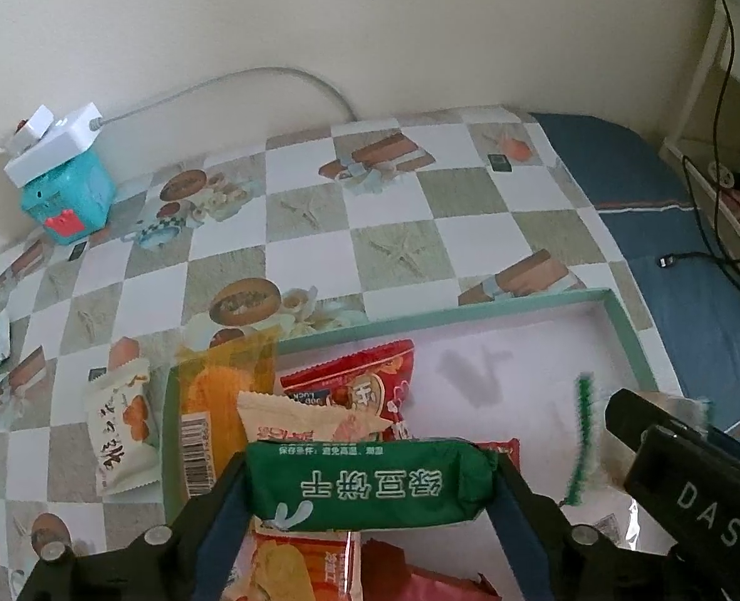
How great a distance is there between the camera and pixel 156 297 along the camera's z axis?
27.4 cm

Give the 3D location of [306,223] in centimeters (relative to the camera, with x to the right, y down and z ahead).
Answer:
(-5.0, -6.3, 30.4)

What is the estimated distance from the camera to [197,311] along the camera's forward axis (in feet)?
0.865

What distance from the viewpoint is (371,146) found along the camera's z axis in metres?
0.351

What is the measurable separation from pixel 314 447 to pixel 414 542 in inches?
4.81

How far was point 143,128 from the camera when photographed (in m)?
0.326

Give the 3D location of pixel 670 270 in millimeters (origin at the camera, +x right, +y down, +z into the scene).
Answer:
(271, -39, 271)

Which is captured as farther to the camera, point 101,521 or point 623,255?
point 623,255

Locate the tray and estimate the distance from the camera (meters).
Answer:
(630, 340), 0.210 meters

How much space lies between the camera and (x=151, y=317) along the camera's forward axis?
0.264m

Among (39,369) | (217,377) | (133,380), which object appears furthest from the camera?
(39,369)

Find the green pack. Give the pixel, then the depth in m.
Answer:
[370,484], 0.095 m

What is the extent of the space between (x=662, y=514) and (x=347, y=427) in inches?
4.76

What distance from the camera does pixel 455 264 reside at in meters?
0.274

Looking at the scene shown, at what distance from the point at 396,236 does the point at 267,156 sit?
0.543 feet

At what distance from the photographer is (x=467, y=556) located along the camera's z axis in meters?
0.168

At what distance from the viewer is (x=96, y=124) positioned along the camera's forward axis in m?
0.261

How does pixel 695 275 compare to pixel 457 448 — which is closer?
pixel 457 448

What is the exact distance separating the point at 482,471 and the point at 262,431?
0.091m
